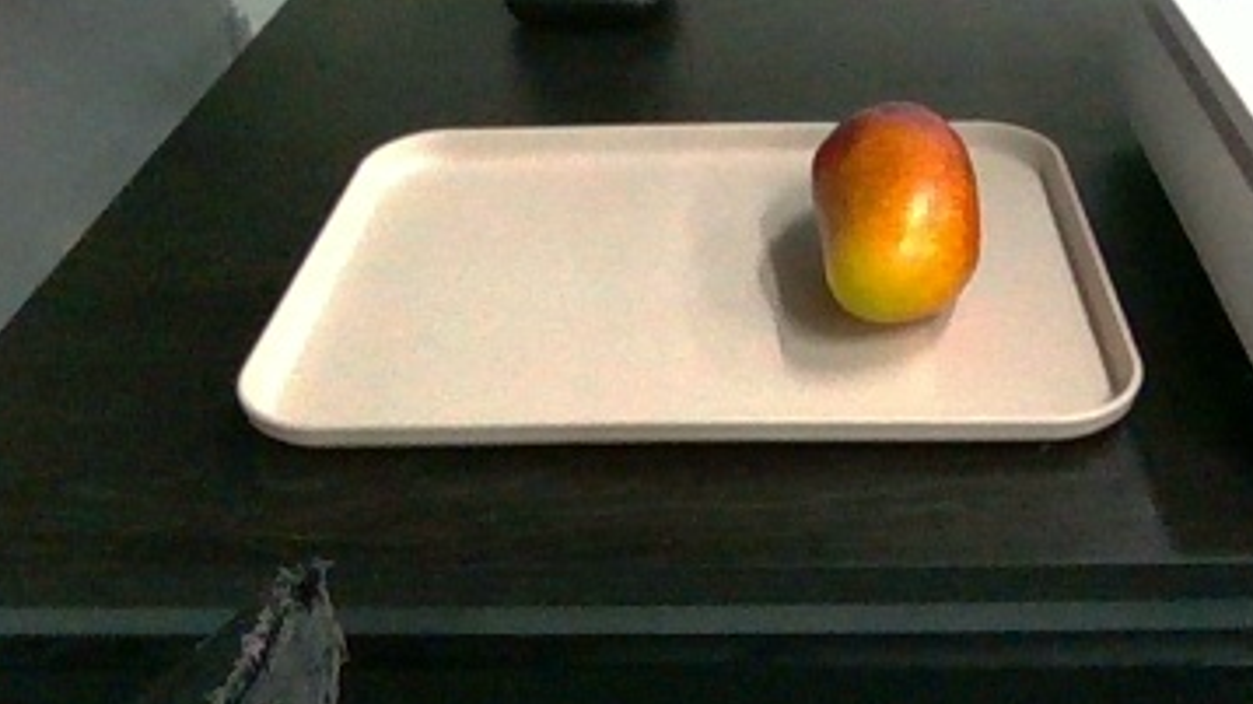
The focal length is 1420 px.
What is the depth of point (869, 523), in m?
0.417
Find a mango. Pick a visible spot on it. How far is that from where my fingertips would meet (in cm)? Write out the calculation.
Where the fingertips would meet: at (898, 593), depth ≈ 10.0 cm
Mango: at (894, 215), depth ≈ 48.3 cm
Forward = object depth - fingertip depth = 48.3 - 10.0 = 38.3 cm
Right of the fingertips ≈ 3.2 cm
Down from the fingertips ≈ -4.3 cm
Straight-line distance = sqrt(forward^2 + right^2 + down^2) = sqrt(38.3^2 + 3.2^2 + (-4.3)^2) = 38.7 cm
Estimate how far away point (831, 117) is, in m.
0.661
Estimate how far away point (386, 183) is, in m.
0.606
